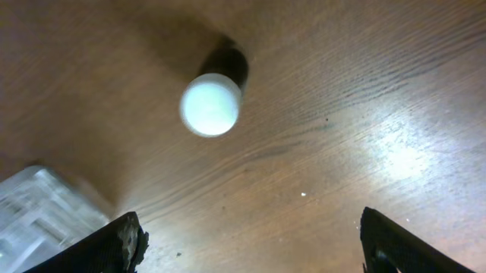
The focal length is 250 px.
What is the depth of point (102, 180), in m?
0.28
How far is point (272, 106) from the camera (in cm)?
23.7
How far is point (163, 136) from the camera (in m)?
0.25
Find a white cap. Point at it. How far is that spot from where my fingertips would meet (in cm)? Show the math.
Where the fingertips would meet: pixel (240, 225), depth ≈ 9.5 cm
White cap: pixel (211, 97), depth ≈ 11.9 cm
Forward = object depth − fingertip depth = 11.9 − 9.5 = 2.4 cm
Right of the fingertips ≈ -1.4 cm
Down from the fingertips ≈ -5.3 cm
Total distance = √(forward² + right² + down²) = √(2.4² + (-1.4)² + (-5.3)²) = 6.0 cm
